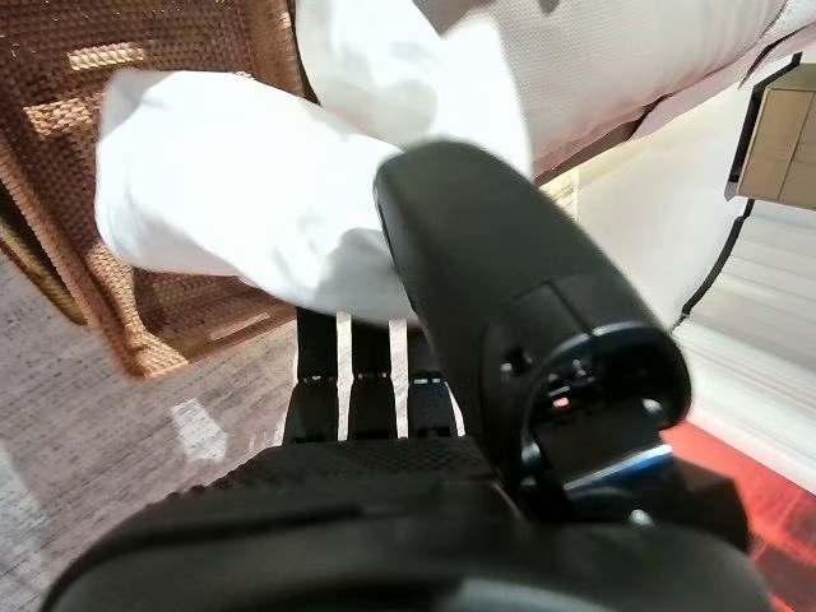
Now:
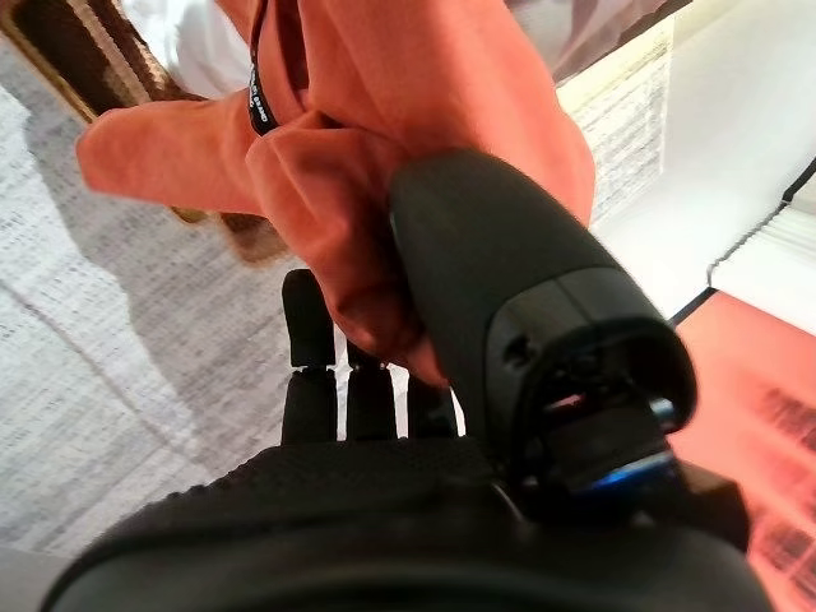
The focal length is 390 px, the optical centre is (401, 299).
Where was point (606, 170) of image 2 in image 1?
hidden
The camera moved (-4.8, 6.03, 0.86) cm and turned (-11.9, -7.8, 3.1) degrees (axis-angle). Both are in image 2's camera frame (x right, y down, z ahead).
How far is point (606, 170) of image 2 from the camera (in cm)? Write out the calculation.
In image 1: hidden, so can't triangulate
Depth ≈ 137.3 cm
